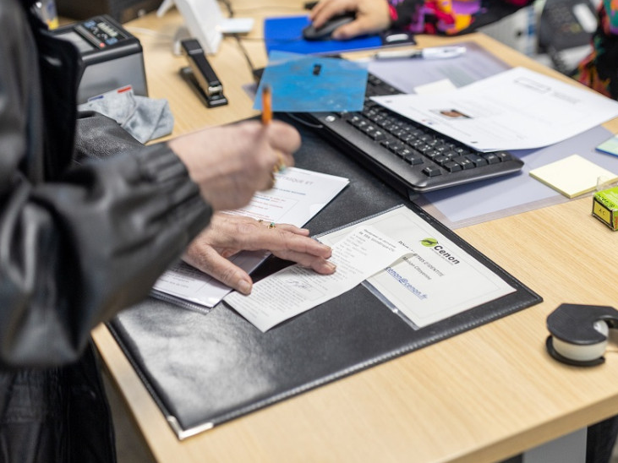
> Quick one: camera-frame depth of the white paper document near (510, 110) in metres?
approx. 1.54m
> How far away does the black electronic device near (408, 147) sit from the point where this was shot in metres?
approx. 1.41m
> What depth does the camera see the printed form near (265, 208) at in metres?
approx. 1.35m
